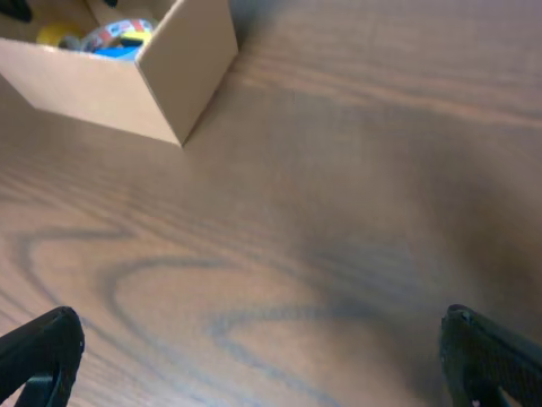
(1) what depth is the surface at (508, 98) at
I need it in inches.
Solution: roughly 12.6 inches
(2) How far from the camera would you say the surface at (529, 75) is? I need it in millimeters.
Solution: roughly 330 millimeters
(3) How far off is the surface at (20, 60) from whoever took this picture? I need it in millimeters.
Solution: roughly 306 millimeters
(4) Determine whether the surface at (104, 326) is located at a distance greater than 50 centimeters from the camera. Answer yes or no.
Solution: no
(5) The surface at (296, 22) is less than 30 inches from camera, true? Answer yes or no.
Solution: yes
